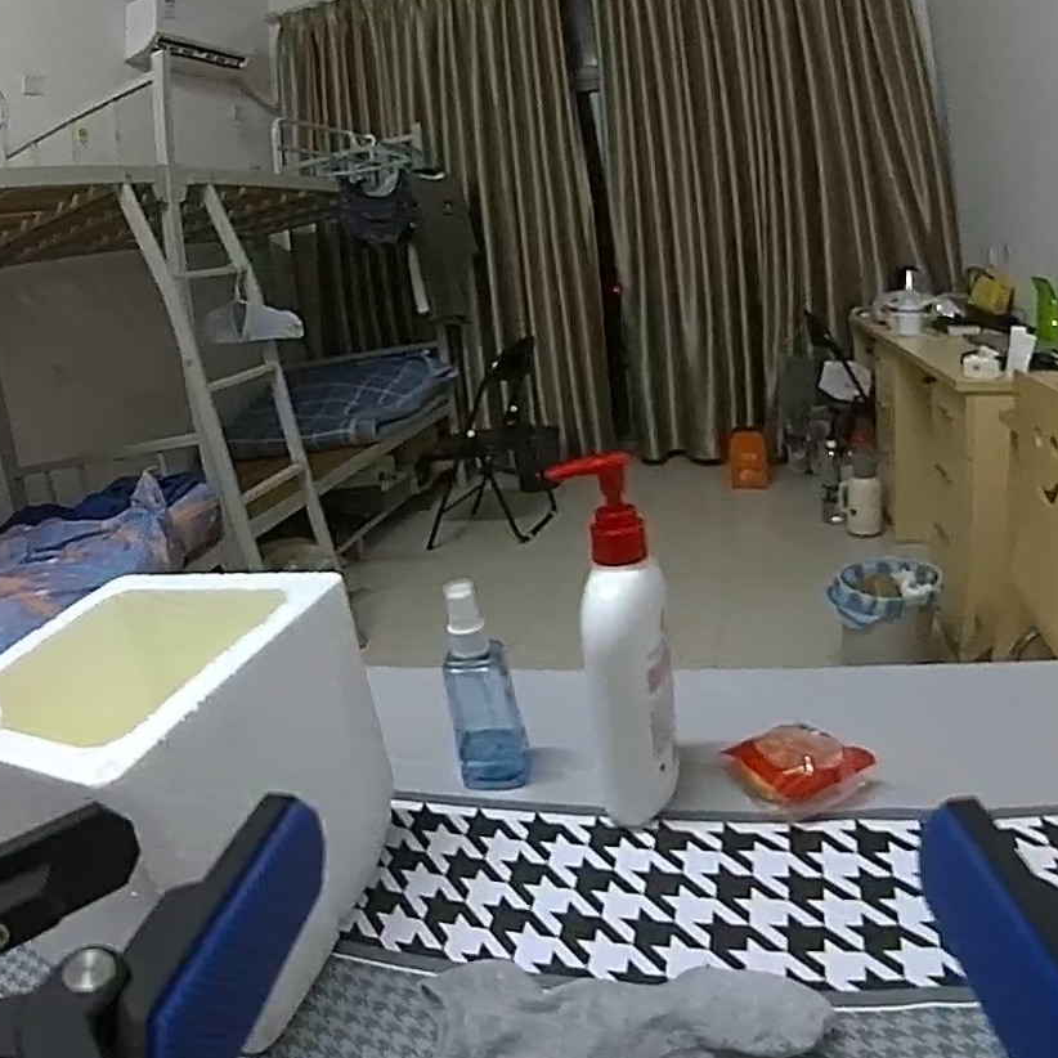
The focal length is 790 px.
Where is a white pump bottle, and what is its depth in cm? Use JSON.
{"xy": [628, 649], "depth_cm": 38.3}
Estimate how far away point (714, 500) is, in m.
3.339
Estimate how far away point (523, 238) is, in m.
3.594
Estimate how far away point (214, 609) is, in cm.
38.0
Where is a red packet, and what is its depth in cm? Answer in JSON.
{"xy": [799, 767], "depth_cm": 41.9}
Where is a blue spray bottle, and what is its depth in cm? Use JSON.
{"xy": [487, 700], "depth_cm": 45.0}
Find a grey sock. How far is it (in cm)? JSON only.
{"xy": [619, 1035], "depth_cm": 27.9}
